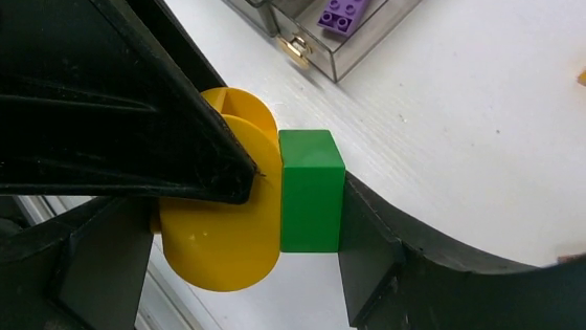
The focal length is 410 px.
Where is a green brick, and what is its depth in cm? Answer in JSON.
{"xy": [311, 191], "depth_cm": 12.6}
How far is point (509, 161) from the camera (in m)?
0.328
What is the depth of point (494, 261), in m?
0.070
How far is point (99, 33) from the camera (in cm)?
9.8
